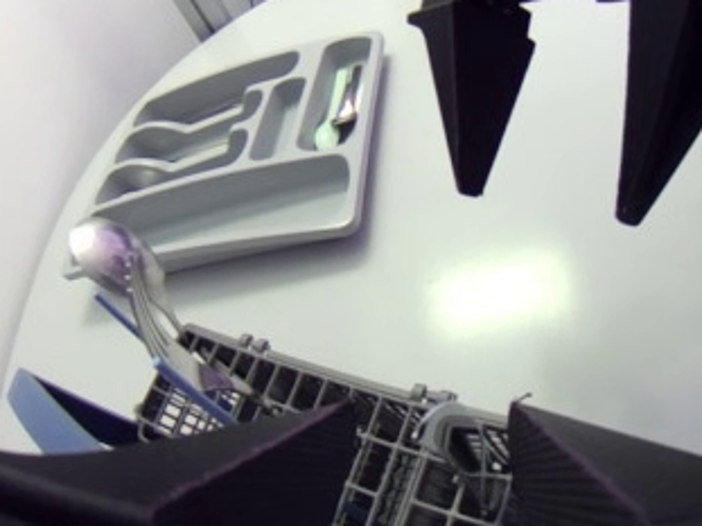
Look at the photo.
| camera proximity point x=39, y=414 vs point x=626, y=303 | point x=39, y=414 |
| point x=12, y=269 depth from viewpoint (millimeters) | 658 |
| point x=269, y=362 depth (millimeters) | 245 |
